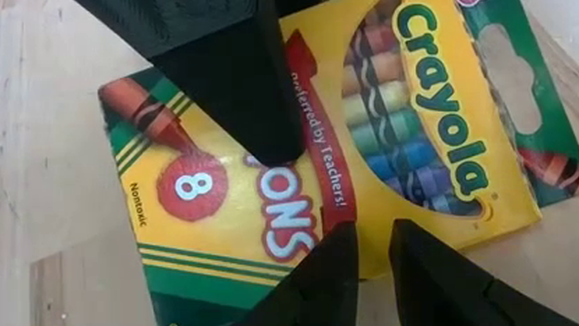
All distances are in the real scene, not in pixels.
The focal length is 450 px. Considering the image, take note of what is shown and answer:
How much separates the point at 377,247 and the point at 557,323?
0.051 m

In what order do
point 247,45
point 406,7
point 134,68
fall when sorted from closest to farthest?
1. point 247,45
2. point 406,7
3. point 134,68

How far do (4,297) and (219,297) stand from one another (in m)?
0.065

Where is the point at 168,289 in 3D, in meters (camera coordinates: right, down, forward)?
(-0.029, 0.031, 0.113)

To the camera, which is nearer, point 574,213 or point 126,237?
point 574,213

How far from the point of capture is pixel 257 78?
98 millimetres

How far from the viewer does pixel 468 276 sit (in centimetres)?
7.3

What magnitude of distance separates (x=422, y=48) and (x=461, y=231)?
46 millimetres

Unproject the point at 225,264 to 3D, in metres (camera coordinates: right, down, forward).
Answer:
(-0.015, 0.025, 0.112)

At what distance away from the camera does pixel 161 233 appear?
0.117 m

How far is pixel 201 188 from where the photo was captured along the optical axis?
118 millimetres

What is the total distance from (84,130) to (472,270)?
0.423 feet

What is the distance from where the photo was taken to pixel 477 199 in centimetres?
10.2

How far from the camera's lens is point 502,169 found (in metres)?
0.103

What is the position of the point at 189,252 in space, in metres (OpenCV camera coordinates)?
(-0.024, 0.022, 0.115)

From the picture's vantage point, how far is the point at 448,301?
0.220 feet

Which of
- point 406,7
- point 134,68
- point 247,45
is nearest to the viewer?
point 247,45

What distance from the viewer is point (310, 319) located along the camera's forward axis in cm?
6.2

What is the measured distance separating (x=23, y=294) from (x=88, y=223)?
25mm

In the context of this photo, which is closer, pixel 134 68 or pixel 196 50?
pixel 196 50

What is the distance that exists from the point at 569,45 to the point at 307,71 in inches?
3.05

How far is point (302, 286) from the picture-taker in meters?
0.072

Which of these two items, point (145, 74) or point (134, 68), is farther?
point (134, 68)
